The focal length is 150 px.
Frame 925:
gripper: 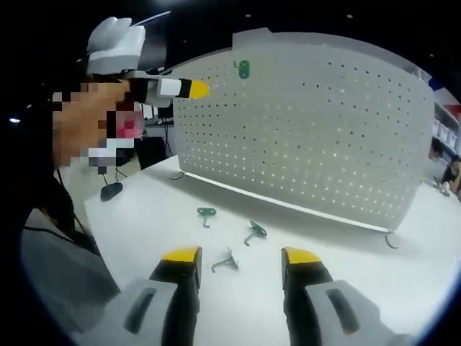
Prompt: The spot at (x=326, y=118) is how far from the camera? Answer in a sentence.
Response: Its depth is about 23.9 cm.

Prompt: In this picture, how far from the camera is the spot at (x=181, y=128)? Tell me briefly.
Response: Roughly 45.0 cm from the viewpoint.

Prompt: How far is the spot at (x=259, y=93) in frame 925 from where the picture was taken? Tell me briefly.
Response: Somewhere near 28.6 cm.

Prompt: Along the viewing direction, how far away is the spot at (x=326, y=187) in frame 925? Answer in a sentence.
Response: It's 29.0 cm away.

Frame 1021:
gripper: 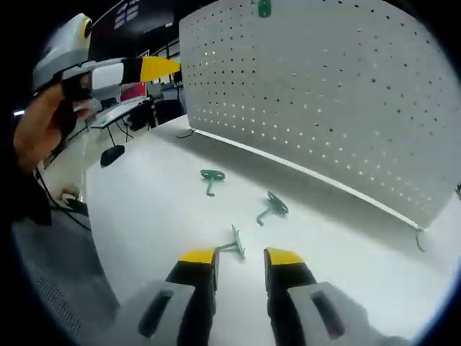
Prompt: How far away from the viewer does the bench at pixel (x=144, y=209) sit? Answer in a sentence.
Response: That's 21.9 cm.

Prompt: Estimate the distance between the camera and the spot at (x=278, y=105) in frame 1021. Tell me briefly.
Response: Roughly 24.6 cm.

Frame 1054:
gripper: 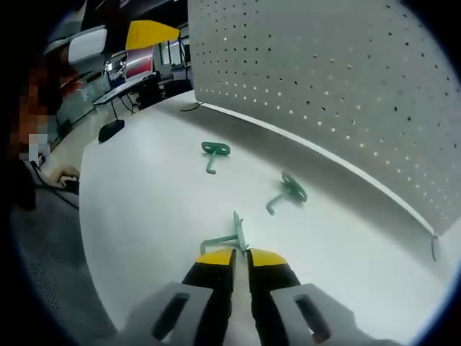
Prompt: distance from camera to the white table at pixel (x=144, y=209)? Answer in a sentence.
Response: I'd estimate 15.8 cm.

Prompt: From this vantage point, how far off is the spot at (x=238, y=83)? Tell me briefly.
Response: 26.4 cm or so.

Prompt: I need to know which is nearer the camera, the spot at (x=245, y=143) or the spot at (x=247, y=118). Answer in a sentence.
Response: It looks like the spot at (x=245, y=143) is nearer.

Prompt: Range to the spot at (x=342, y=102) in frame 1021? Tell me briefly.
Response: About 17.0 cm.

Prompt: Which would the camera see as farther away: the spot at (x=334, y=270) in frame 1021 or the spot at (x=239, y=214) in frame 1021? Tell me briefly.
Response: Probably the spot at (x=239, y=214) in frame 1021.

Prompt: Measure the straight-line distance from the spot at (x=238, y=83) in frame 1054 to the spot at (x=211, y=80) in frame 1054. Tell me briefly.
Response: Around 8.8 cm.

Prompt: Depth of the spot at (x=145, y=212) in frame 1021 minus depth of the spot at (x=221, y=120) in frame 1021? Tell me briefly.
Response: Approximately -13.8 cm.

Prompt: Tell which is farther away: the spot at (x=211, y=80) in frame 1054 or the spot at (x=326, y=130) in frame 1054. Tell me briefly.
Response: The spot at (x=211, y=80) in frame 1054.

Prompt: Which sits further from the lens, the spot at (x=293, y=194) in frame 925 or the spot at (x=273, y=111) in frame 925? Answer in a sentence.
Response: The spot at (x=293, y=194) in frame 925 is further away.

